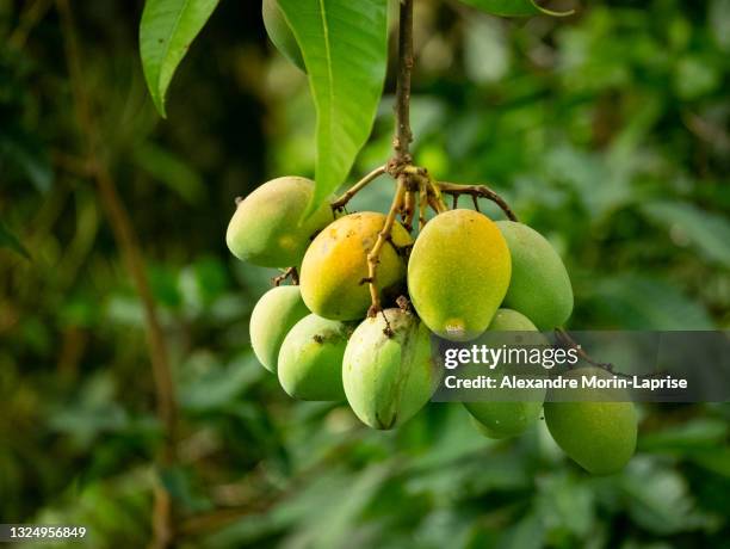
How wide do my fingers need to spread to hold the unripe mango located at (458,273)?
A: 15 millimetres B: 69 millimetres C: 32 millimetres
B
Find the depth of the unripe mango located at (458,273).
A: 1629 millimetres B: 942 millimetres
B
length the cluster of mangoes located at (398,338) please
A: 314 millimetres B: 207 millimetres
A
